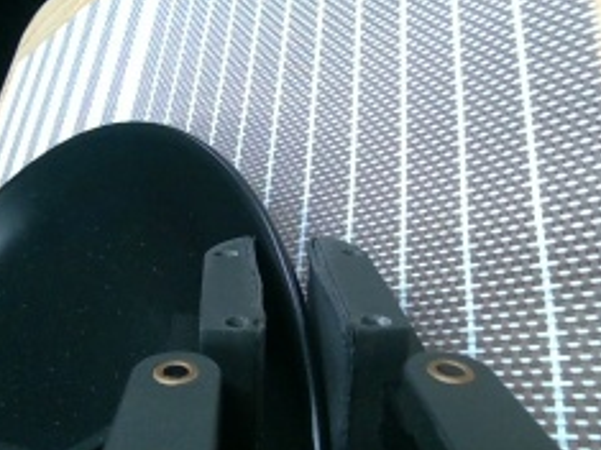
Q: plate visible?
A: Yes.
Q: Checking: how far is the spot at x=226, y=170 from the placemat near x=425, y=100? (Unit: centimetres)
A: 5.1 centimetres.
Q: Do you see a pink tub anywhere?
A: No.
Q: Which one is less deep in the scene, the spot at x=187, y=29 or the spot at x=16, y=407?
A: The spot at x=16, y=407.
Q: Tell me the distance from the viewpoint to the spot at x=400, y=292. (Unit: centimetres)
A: 11.1 centimetres.
